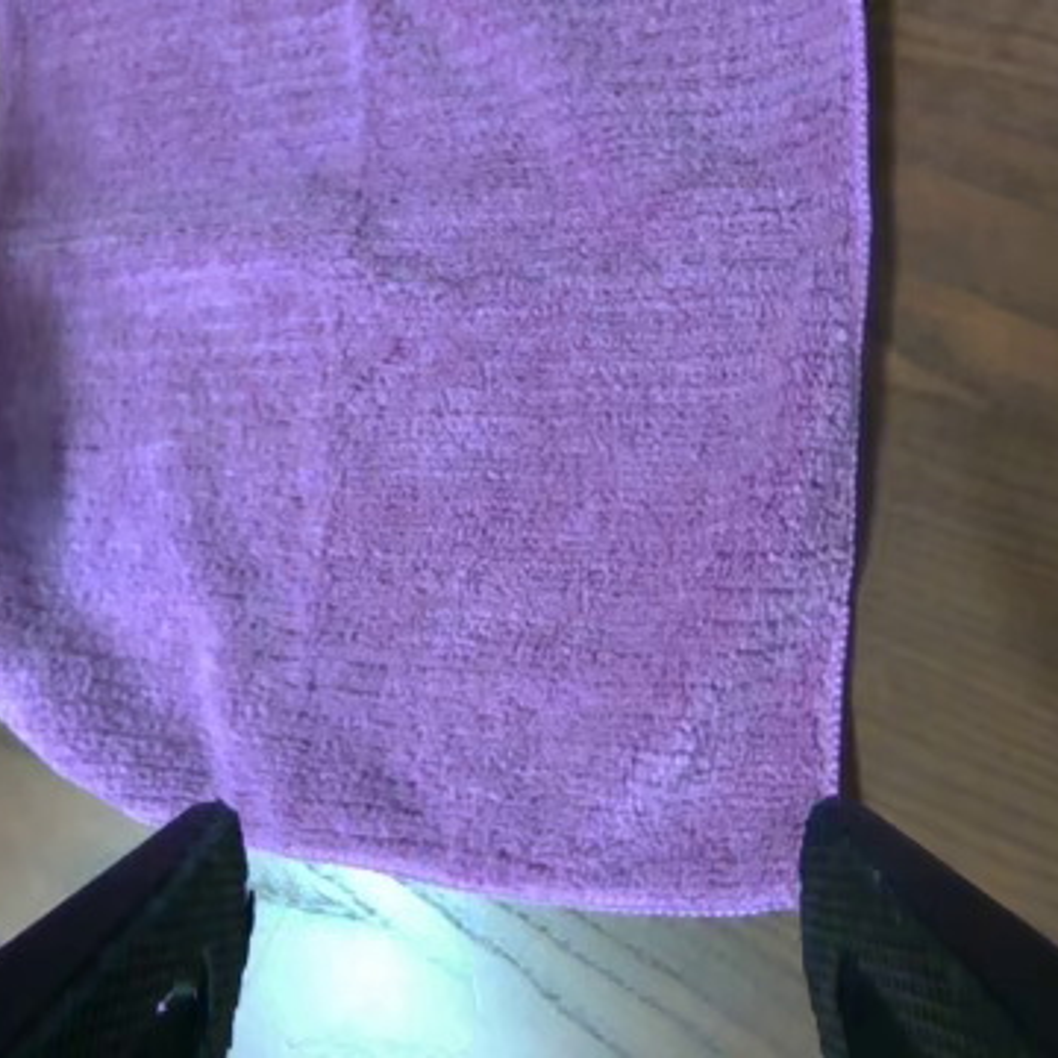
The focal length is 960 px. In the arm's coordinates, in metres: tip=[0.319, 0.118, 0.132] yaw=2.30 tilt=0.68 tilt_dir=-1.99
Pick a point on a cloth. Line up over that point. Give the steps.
Cloth: pixel (380, 501)
Where the gripper would land: (699, 774)
Gap right in the picture: about -0.088 m
Gap up in the picture: about 0.072 m
Picture right, in the arm's axes = (cos(yaw), sin(yaw)) = (cos(2.30), sin(2.30)) = (-0.666, 0.746)
Picture up, in the arm's axes = (-sin(yaw), cos(yaw)) = (-0.746, -0.666)
Move = gap right * picture right + gap up * picture up = -0.088 * (-0.666, 0.746) + 0.072 * (-0.746, -0.666) = (0.005, -0.114) m
Goal = tip + move = (0.319, 0.118) + (0.005, -0.114) = (0.324, 0.004) m
Length of the move = sqrt(0.005^2 + (-0.114)^2) = 0.114 m
Already lined up (within 0.02 m)? 0.114 >= 0.02, so no
